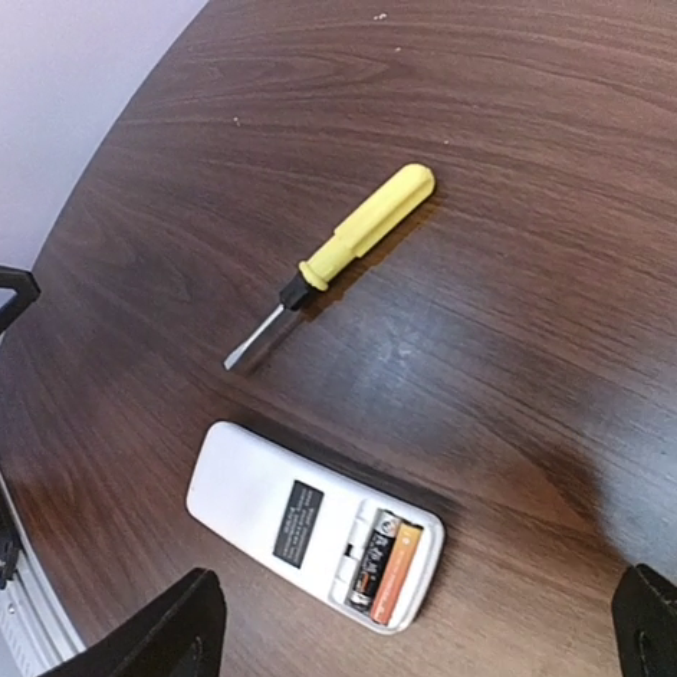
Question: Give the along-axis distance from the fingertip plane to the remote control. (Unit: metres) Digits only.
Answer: 0.088

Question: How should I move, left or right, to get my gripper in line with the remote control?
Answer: left

